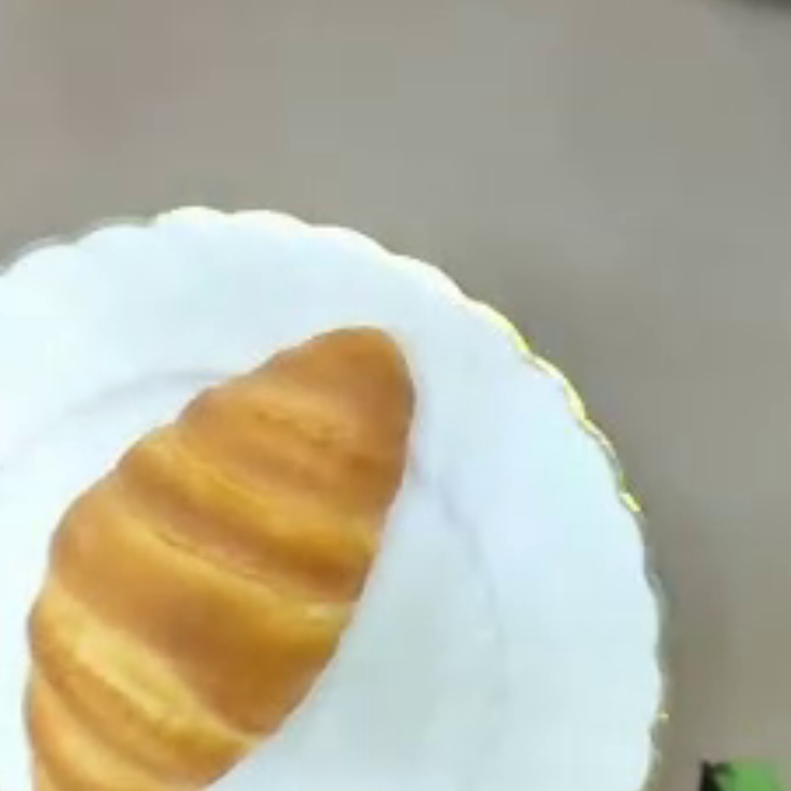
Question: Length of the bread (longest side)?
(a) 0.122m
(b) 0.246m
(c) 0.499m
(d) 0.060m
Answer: a

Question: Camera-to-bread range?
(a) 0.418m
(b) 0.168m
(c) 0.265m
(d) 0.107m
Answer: c

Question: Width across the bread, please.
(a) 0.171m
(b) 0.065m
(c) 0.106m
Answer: b

